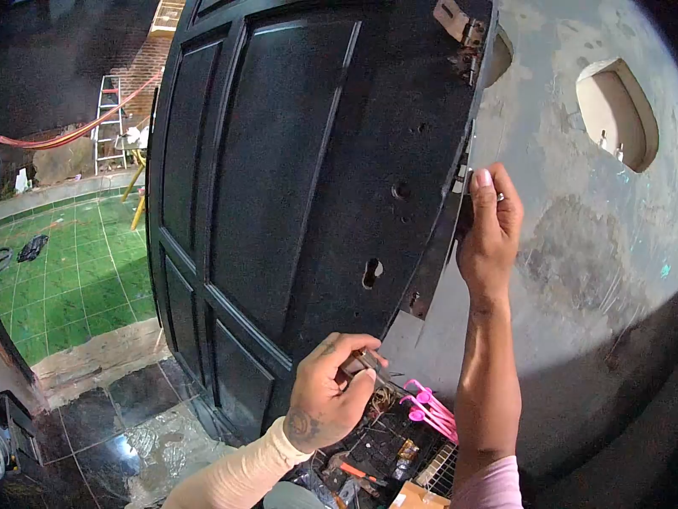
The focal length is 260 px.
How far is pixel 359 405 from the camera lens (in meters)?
0.204

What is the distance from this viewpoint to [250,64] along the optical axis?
0.317 m

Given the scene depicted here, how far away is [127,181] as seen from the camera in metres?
2.141

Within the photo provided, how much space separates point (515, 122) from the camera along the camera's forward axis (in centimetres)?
67.0

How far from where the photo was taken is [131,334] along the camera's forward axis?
95.3 centimetres

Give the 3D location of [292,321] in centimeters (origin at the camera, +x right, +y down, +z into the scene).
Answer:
(-7.1, 10.1, 38.5)

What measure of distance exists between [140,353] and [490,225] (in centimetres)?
137.2

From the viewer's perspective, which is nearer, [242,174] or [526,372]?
[242,174]

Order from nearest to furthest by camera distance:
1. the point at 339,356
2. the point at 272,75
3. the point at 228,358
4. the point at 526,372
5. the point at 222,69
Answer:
the point at 339,356
the point at 272,75
the point at 222,69
the point at 228,358
the point at 526,372

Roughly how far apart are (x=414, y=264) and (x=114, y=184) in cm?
328.8

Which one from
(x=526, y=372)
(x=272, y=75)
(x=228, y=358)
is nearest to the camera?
(x=272, y=75)

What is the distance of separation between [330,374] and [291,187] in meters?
0.228

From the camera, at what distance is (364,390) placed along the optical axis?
8.52 inches

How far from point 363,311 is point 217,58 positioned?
514 millimetres

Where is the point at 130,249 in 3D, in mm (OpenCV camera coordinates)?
(-1627, -45, 1565)

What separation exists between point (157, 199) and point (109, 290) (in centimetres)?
107.3

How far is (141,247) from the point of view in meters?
1.652

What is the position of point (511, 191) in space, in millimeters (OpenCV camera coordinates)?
(156, -57, 193)

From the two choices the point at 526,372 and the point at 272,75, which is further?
the point at 526,372

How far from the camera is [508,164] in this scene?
0.744 meters

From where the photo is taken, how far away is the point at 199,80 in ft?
1.312

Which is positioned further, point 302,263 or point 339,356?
point 302,263

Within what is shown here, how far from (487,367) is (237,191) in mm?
432
